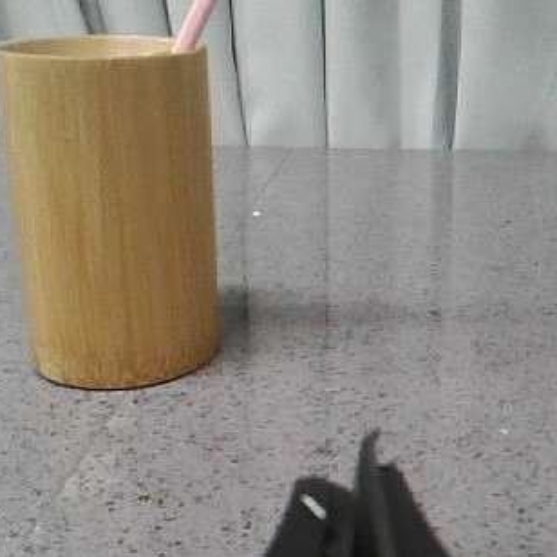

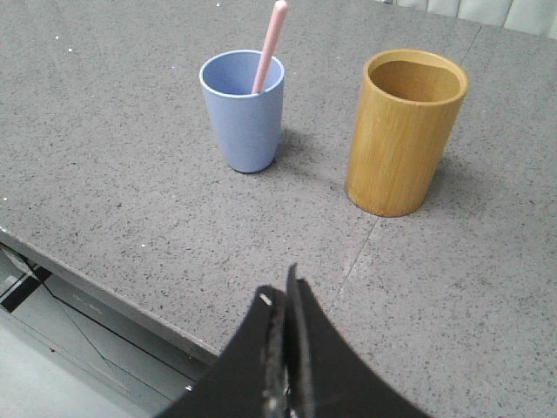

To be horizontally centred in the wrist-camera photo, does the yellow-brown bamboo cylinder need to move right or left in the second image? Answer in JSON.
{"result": "left"}
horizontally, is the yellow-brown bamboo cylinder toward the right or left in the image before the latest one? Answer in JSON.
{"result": "left"}
